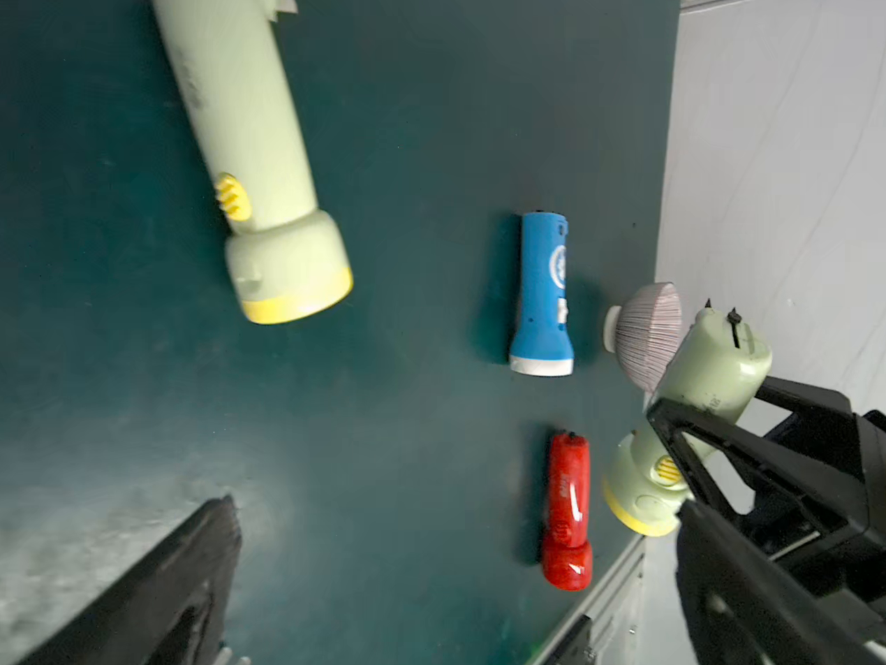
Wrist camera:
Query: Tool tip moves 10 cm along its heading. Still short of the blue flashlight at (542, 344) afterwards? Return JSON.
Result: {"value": true}
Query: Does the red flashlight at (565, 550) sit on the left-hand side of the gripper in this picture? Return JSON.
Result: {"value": false}
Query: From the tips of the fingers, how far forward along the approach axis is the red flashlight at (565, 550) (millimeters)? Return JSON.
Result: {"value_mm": 207}
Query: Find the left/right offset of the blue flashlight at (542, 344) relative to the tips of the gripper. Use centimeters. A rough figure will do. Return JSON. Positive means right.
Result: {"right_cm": 6}
